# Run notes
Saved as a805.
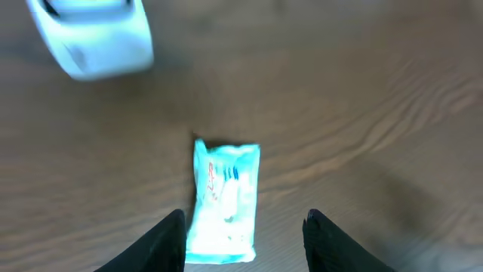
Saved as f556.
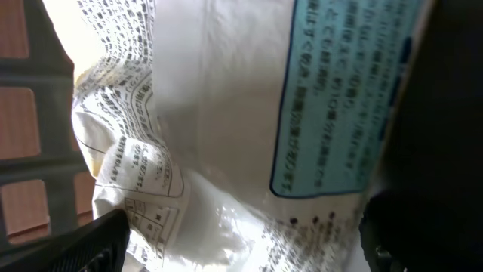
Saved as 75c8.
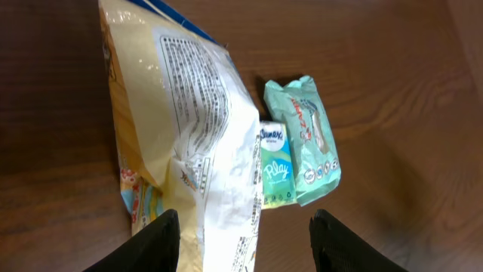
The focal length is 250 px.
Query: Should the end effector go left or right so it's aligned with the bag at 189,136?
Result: left
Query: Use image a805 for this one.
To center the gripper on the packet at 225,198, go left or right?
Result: left
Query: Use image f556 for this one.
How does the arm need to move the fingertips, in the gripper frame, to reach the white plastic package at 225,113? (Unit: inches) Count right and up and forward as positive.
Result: -0.1, 1.9, -0.4
